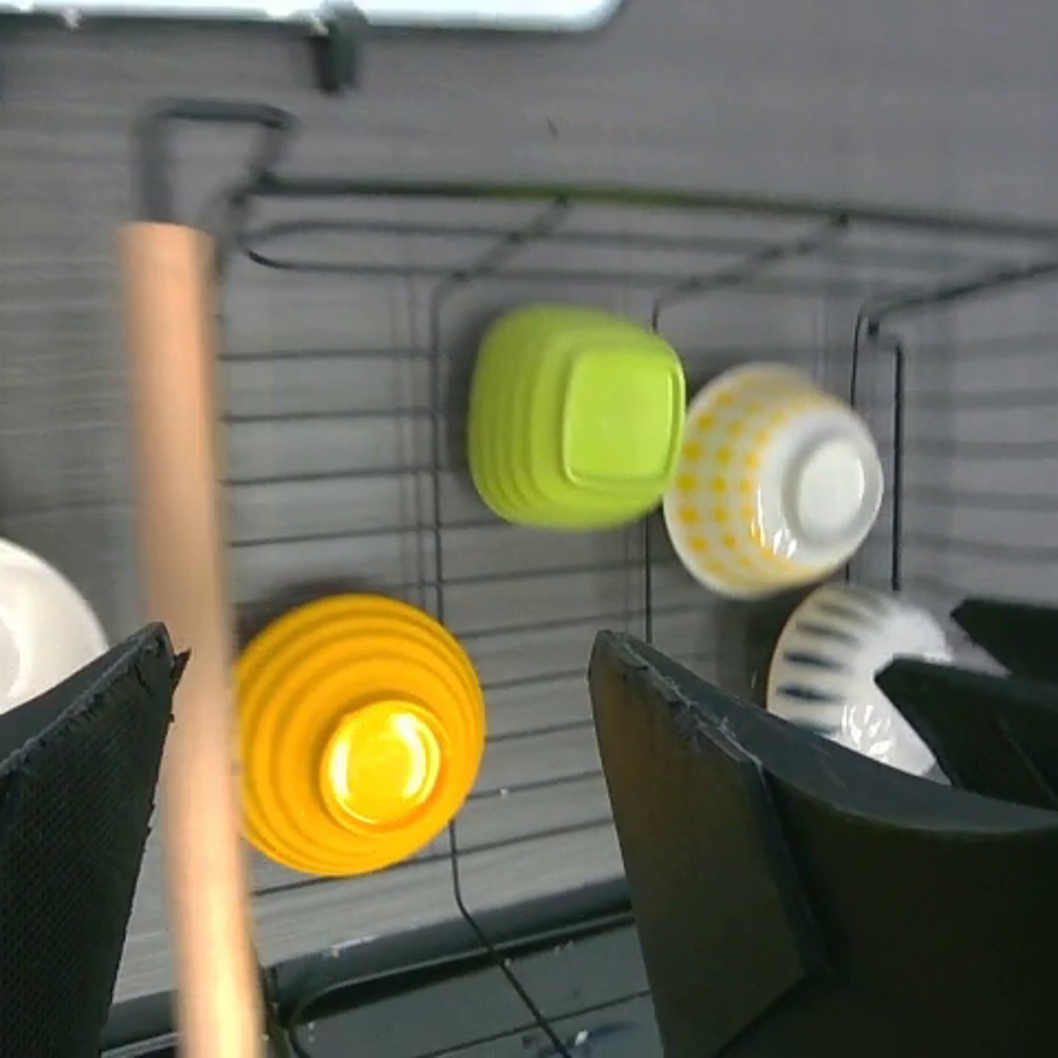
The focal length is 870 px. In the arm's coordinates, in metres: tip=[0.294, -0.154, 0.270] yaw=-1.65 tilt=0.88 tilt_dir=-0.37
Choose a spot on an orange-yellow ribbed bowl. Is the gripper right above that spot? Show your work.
Orange-yellow ribbed bowl: at (360, 693)
Spot straight below the gripper: (208, 549)
Gap right in the picture ≈ 0.051 m
Gap up in the picture ≈ -0.054 m
Picture right, in the arm's axes = (cos(yaw), sin(yaw)) = (cos(-1.65), sin(-1.65)) = (-0.079, -0.997)
Picture up, in the arm's axes = (-sin(yaw), cos(yaw)) = (0.997, -0.079)
Move = gap right × picture right + gap up × picture up = 0.051 × (-0.079, -0.997) + (-0.054) × (0.997, -0.079) = (-0.058, -0.047) m
Goal = tip + move = (0.294, -0.154) + (-0.058, -0.047) = (0.236, -0.201) m
Distance to move = √((-0.058)² + (-0.047)²) = 0.075 m
Lined up (within 0.02 m)? 0.075 ≥ 0.02, so no
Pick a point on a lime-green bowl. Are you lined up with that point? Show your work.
Lime-green bowl: at (576, 417)
Spot straight below the gripper: (208, 549)
Gap right in the picture ≈ 0.142 m
Gap up in the picture ≈ 0.057 m
Picture right, in the arm's axes = (cos(yaw), sin(yaw)) = (cos(-1.65), sin(-1.65)) = (-0.079, -0.997)
Picture up, in the arm's axes = (-sin(yaw), cos(yaw)) = (0.997, -0.079)
Move = gap right × picture right + gap up × picture up = 0.142 × (-0.079, -0.997) + 0.057 × (0.997, -0.079) = (0.046, -0.146) m
Goal = tip + move = (0.294, -0.154) + (0.046, -0.146) = (0.340, -0.300) m
Distance to move = √(0.046² + (-0.146)²) = 0.153 m
Lined up (within 0.02 m)? 0.153 ≥ 0.02, so no
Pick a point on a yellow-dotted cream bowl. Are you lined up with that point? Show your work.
Yellow-dotted cream bowl: at (772, 501)
Spot straight below the gripper: (208, 549)
Gap right in the picture ≈ 0.248 m
Gap up in the picture ≈ 0.023 m
Picture right, in the arm's axes = (cos(yaw), sin(yaw)) = (cos(-1.65), sin(-1.65)) = (-0.079, -0.997)
Picture up, in the arm's axes = (-sin(yaw), cos(yaw)) = (0.997, -0.079)
Move = gap right × picture right + gap up × picture up = 0.248 × (-0.079, -0.997) + 0.023 × (0.997, -0.079) = (0.003, -0.249) m
Goal = tip + move = (0.294, -0.154) + (0.003, -0.249) = (0.297, -0.403) m
Distance to move = √(0.003² + (-0.249)²) = 0.249 m
Lined up (within 0.02 m)? 0.249 ≥ 0.02, so no
